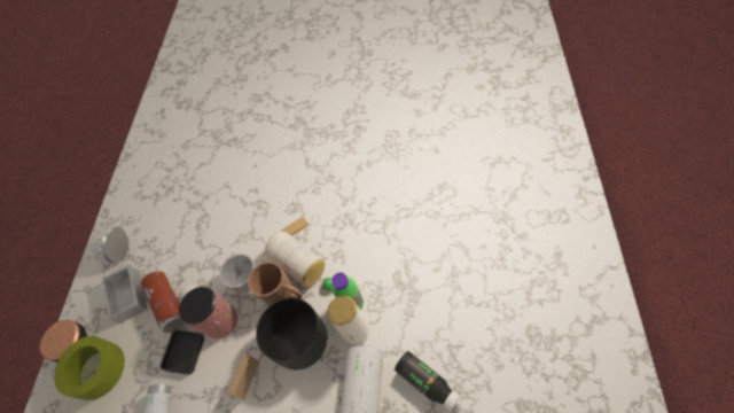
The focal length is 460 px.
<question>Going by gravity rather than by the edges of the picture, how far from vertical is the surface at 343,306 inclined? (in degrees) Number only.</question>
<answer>90</answer>
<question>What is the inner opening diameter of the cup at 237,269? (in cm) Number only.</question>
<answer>7</answer>
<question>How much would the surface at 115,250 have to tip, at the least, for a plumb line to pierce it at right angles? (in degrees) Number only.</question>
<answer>90</answer>
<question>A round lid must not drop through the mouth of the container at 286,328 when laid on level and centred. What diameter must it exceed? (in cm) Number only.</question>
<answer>11</answer>
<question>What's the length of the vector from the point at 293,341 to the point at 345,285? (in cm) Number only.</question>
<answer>19</answer>
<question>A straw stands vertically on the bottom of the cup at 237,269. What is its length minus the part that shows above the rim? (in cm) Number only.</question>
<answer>5</answer>
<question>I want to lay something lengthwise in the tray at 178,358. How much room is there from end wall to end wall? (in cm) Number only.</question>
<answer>7</answer>
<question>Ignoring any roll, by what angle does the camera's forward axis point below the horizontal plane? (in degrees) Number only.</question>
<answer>57</answer>
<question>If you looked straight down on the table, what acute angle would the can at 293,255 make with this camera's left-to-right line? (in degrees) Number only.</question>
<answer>39</answer>
